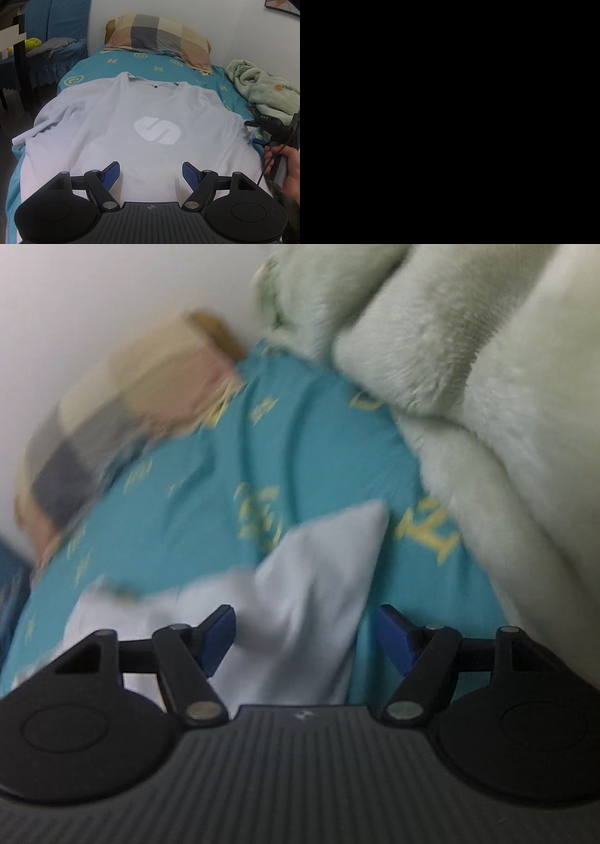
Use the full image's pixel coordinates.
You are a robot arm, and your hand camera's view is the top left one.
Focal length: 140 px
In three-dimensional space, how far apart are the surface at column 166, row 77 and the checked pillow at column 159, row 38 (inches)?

17.8 inches.

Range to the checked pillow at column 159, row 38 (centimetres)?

74.8 centimetres.

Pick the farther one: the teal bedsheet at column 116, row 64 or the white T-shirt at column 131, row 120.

The teal bedsheet.

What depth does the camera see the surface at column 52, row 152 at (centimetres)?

17.5 centimetres.

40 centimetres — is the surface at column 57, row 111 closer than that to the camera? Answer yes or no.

Yes.

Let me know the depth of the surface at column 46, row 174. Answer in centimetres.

14.8 centimetres.

